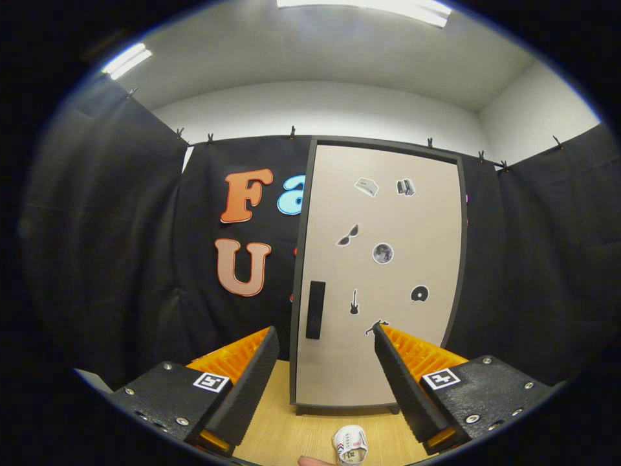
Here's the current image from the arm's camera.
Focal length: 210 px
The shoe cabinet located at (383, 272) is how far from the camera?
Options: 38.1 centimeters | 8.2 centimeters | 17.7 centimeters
38.1 centimeters

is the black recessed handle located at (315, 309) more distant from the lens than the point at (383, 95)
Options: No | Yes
No

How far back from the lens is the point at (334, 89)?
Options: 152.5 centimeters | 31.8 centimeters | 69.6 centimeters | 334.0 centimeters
152.5 centimeters

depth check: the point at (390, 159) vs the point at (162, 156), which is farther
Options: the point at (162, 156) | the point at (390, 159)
the point at (162, 156)

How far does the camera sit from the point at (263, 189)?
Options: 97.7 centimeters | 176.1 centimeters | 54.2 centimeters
97.7 centimeters

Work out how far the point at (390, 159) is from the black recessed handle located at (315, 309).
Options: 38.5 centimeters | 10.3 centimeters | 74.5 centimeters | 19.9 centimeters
38.5 centimeters

